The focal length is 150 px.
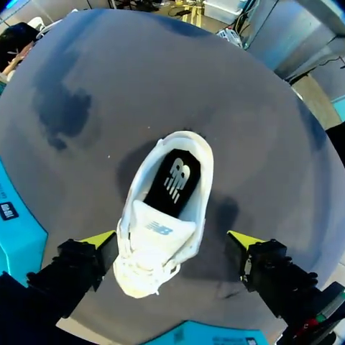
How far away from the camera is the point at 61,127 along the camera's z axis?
254 millimetres

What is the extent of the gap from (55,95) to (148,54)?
0.799 feet

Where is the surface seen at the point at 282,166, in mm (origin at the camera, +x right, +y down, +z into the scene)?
(227, -13, 256)

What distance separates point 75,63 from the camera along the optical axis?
25.6 centimetres

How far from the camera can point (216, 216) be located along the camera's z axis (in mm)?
253

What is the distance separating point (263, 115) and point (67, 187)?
1.386 ft

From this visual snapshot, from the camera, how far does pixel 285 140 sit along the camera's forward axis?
256 millimetres

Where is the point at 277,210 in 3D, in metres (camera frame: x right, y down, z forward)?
(0.217, 0.077, 0.254)

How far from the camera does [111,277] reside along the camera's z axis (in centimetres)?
24.9

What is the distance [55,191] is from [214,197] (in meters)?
0.321

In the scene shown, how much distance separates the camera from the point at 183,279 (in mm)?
251

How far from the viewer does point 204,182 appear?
0.167 metres

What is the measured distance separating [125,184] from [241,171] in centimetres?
20.6

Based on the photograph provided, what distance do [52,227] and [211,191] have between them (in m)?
0.354

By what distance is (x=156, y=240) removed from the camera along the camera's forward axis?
0.490 ft

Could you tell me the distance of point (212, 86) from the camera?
0.843ft

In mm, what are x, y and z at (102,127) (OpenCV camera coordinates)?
(-131, -84, 254)

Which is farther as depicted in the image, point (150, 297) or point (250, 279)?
point (150, 297)

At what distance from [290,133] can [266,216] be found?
188 mm

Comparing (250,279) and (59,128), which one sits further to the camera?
(59,128)

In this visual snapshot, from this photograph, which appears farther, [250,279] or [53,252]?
[53,252]
